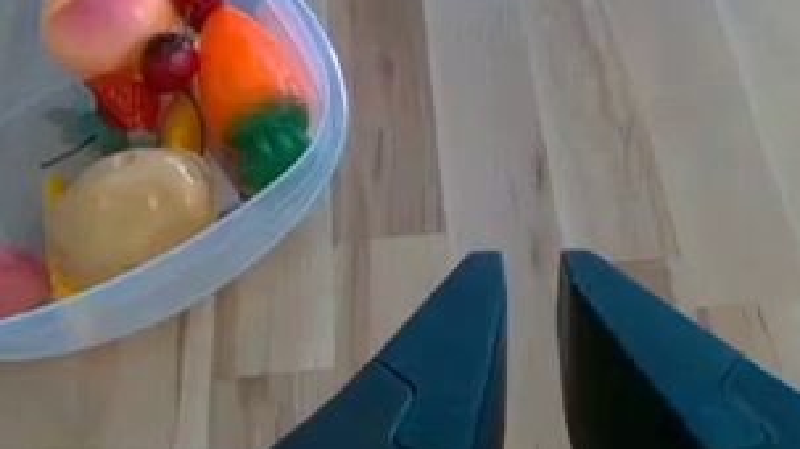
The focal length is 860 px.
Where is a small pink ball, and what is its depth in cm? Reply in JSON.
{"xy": [106, 9], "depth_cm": 33.3}
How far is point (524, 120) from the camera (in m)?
0.36
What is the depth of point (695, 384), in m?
0.07
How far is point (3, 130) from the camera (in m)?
0.35
